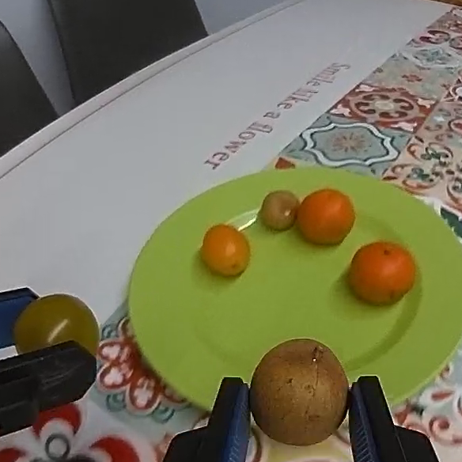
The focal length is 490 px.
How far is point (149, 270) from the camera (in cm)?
31.4
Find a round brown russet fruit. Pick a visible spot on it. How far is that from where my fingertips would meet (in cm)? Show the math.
Where the fingertips would meet: at (303, 393), depth ≈ 12.9 cm
Round brown russet fruit: at (301, 391), depth ≈ 11.4 cm
Ahead = object depth - fingertip depth = 11.4 - 12.9 = -1.5 cm
Right of the fingertips ≈ -0.1 cm
Down from the fingertips ≈ -0.5 cm
Distance = √(ahead² + right² + down²) = √((-1.5)² + (-0.1)² + (-0.5)²) = 1.6 cm
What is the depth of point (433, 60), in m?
0.609
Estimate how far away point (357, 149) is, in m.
0.444
